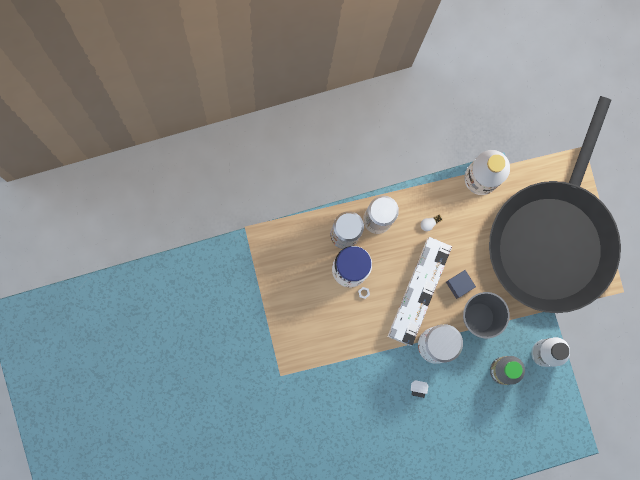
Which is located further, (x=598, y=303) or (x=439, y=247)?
(x=598, y=303)

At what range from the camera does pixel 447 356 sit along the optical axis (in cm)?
233.5

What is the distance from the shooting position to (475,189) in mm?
2455

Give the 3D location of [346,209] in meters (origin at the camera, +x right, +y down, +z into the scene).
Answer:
(0.049, -0.056, 2.479)

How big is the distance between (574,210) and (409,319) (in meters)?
0.371

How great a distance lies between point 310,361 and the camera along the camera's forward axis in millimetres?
2447

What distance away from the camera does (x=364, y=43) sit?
9.488 ft

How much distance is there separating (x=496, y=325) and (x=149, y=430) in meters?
0.650

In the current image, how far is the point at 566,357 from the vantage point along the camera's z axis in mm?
2331

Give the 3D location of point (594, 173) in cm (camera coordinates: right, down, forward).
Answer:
(66.4, -16.1, 327.4)

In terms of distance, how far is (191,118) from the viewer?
3124mm

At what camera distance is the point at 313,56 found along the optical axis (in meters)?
2.871

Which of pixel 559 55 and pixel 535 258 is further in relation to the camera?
pixel 559 55

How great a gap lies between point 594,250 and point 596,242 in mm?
15

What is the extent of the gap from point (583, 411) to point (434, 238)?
1.357 feet

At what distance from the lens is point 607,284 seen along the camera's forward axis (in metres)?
2.438
